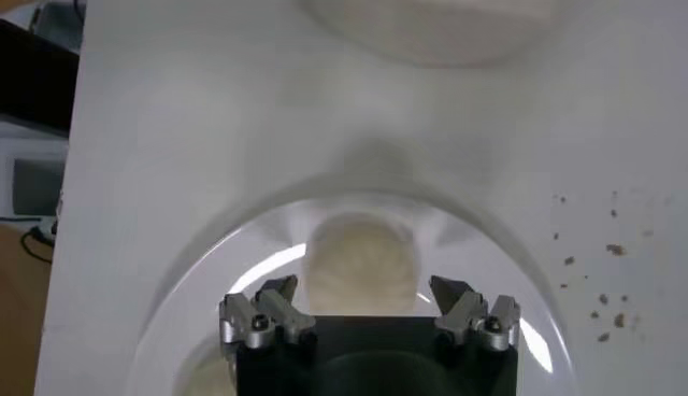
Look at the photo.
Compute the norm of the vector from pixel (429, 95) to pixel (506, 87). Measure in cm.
About 6.6cm.

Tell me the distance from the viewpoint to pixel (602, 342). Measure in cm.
About 27.1cm.

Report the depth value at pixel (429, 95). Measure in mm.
About 289mm.

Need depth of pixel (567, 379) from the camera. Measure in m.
About 0.258m.

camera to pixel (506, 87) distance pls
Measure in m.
About 0.291m.

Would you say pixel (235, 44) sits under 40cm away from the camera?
Yes.

